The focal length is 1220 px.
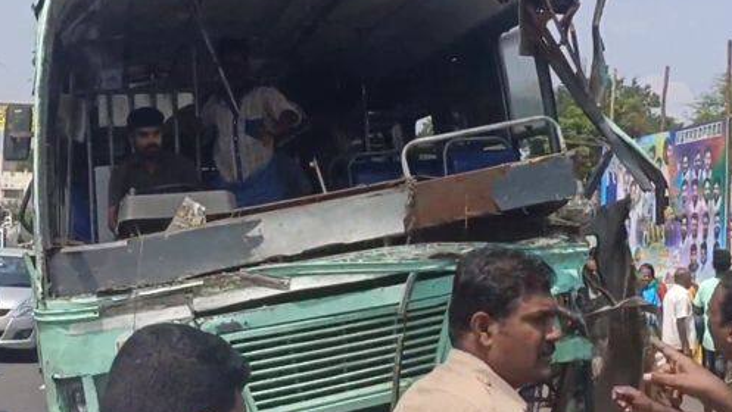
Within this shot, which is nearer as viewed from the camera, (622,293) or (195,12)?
(622,293)

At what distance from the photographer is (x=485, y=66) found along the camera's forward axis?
6833 mm

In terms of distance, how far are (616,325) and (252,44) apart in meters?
3.14

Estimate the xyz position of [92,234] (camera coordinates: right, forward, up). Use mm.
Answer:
(-1392, 6138, -146)

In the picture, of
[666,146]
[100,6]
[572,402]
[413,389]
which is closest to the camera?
[413,389]

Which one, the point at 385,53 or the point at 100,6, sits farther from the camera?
the point at 385,53

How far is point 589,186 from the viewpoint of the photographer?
18.4 ft

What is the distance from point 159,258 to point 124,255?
0.14 metres

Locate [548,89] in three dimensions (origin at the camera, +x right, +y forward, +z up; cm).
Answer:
(91, 608, 58)

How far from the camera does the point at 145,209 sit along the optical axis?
17.7 feet

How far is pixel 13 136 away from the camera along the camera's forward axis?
5.57 m

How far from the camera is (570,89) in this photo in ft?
18.9

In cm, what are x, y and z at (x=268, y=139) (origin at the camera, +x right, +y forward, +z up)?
(-53, 668, 37)

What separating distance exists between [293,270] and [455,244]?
72 centimetres

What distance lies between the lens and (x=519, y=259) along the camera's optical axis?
3063 millimetres

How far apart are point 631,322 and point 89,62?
131 inches

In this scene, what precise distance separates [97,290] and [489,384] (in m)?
2.35

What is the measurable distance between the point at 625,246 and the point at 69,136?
304 centimetres

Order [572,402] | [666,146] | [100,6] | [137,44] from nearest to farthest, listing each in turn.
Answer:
[572,402], [100,6], [137,44], [666,146]

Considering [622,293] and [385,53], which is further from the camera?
[385,53]

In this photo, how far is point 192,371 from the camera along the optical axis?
2.05 meters

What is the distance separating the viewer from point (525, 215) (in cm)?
528

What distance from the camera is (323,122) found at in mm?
7833
